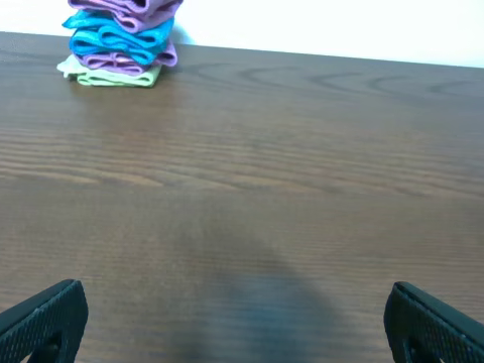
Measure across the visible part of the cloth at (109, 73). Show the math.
Actual size ≈ 13.8 cm
Opposite edges: (56, 67), (156, 79)
Size in pixels = √((156 - 56)² + (79 - 67)²) = 101 px
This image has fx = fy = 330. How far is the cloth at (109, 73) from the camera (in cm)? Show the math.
Depth = focal length × actual size / size in pixels = 330 × 13.8 / 101 = 45.1 cm
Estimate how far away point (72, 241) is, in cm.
26.6
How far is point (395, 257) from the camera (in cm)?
28.0
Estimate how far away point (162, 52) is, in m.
0.45
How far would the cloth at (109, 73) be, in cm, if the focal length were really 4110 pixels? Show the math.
Depth = focal length × actual size / size in pixels = 4110 × 13.8 / 101 = 561.6 cm
